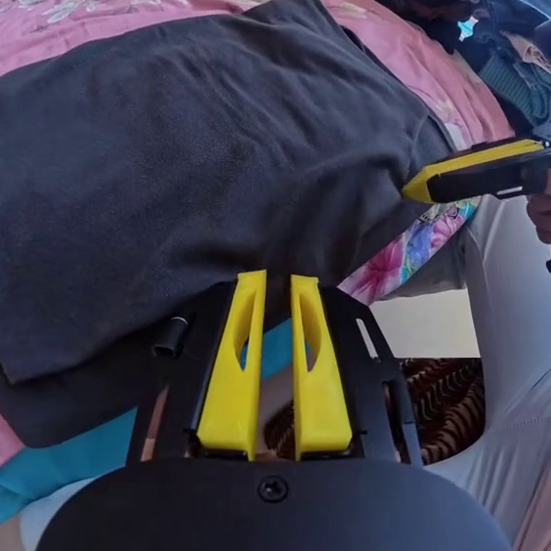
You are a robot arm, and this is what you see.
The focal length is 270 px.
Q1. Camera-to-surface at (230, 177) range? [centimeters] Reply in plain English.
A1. Close to 18.5 centimetres.

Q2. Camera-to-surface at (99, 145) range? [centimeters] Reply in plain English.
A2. Close to 16.4 centimetres.

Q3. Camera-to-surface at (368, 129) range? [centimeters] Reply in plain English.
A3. Close to 22.6 centimetres.

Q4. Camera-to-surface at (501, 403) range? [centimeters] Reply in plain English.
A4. Close to 19.8 centimetres.

